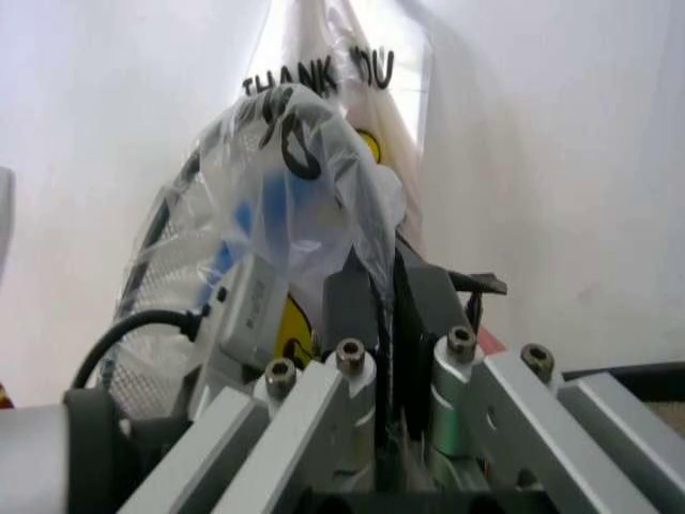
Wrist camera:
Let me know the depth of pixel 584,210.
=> 45.6cm
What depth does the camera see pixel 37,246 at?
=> 59.4cm
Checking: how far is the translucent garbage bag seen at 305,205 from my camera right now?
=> 14.9cm
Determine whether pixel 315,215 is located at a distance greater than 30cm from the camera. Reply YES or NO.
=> NO
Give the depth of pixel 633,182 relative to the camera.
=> 43.7cm
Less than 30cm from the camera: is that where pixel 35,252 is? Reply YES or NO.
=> NO
